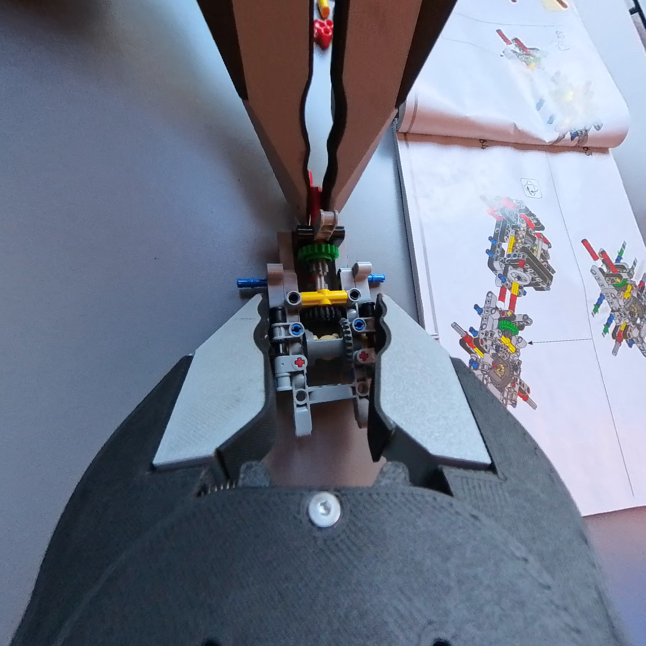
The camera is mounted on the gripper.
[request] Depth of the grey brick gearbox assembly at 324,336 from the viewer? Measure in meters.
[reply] 0.138 m
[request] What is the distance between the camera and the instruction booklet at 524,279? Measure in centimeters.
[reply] 18.8 cm
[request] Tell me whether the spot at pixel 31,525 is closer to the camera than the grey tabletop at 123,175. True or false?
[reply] true
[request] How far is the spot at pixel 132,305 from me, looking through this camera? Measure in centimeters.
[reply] 14.6 cm
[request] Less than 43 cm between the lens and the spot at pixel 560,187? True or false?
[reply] true
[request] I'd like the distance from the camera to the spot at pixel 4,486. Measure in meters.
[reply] 0.122 m
